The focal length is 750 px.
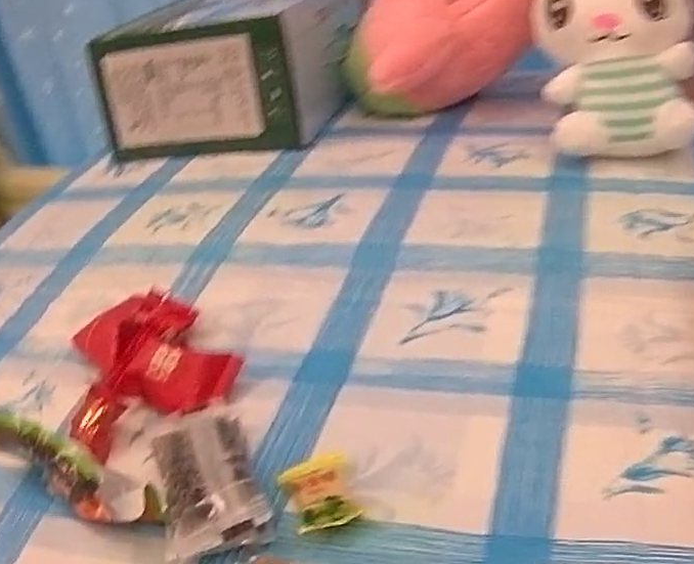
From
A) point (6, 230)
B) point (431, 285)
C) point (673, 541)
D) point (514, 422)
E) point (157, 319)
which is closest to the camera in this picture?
point (673, 541)

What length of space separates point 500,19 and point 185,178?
302 millimetres

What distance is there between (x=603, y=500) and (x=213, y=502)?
0.161m

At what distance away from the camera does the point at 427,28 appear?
0.638 m

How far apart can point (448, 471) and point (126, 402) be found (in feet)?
0.533

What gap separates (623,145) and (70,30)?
3.508ft

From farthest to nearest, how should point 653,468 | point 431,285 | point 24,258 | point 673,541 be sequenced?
point 24,258, point 431,285, point 653,468, point 673,541

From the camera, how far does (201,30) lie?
2.072 ft

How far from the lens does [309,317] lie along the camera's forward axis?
0.443m

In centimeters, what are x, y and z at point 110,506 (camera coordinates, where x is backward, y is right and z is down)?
(-31.0, -10.4, 9.3)

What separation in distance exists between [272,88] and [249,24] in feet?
0.197

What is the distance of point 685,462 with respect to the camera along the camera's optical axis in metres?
0.303

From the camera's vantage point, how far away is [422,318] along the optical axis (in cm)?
42.4

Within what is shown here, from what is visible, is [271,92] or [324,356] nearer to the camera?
[324,356]

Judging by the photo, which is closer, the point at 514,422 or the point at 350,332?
the point at 514,422

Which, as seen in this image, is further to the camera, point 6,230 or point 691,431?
point 6,230

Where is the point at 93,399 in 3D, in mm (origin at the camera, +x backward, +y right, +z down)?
(-373, -129, 56)

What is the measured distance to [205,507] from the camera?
0.987 ft

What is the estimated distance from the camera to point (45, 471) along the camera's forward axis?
33.3 cm

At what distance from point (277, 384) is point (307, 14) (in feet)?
1.293

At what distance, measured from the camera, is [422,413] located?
0.358m

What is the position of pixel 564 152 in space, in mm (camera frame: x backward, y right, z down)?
(-588, 169, -106)

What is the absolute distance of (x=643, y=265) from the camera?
43.3cm
